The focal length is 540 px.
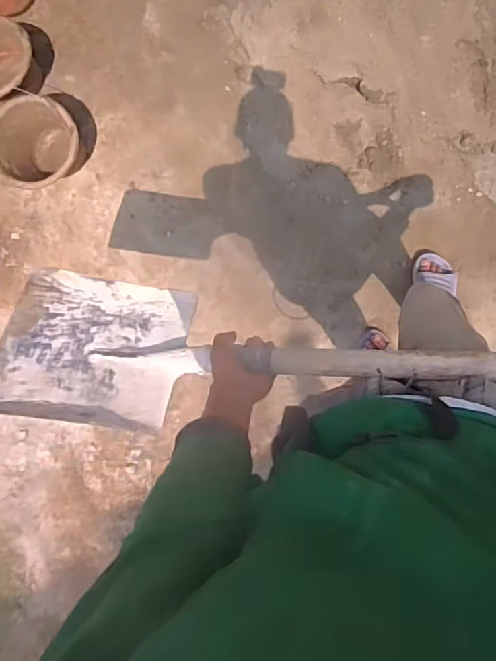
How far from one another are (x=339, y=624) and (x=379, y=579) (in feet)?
0.15

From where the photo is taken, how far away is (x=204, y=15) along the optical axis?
5.136ft

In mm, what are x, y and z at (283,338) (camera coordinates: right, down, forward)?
(110, 8, 1565)

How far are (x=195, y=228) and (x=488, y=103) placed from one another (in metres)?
0.94

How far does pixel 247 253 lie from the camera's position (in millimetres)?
1609

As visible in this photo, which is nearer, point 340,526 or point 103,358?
point 340,526

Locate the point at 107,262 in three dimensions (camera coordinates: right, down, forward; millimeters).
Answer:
(-404, -221, 1681)

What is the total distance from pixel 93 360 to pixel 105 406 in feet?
0.28

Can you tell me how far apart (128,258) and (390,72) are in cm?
93.5

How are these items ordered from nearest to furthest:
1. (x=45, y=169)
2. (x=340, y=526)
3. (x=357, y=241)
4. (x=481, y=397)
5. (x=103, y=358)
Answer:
(x=340, y=526) < (x=481, y=397) < (x=103, y=358) < (x=357, y=241) < (x=45, y=169)

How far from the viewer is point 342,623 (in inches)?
12.08

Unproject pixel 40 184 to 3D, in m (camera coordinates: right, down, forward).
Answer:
(-0.559, -0.417, 1.538)

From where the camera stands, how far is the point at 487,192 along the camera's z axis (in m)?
1.41

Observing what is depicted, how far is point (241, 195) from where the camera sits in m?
1.61

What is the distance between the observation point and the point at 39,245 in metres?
1.74

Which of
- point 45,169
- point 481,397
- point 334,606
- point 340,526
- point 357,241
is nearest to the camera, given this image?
point 334,606

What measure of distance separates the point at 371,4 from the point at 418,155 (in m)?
0.44

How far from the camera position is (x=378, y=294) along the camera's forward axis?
4.939ft

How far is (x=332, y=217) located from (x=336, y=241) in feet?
0.24

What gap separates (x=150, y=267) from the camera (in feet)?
5.43

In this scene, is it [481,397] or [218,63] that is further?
[218,63]

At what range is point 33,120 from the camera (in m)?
1.59
